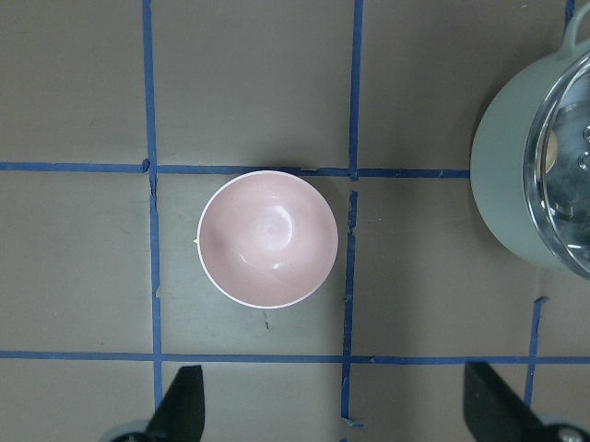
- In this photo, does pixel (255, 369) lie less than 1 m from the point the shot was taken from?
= Yes.
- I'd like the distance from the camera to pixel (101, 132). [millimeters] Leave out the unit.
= 499
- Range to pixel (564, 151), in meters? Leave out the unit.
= 0.466
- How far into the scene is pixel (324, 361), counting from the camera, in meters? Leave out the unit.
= 0.544
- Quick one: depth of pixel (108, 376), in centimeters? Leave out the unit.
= 54.3
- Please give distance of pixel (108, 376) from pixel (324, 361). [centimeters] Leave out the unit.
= 27.6
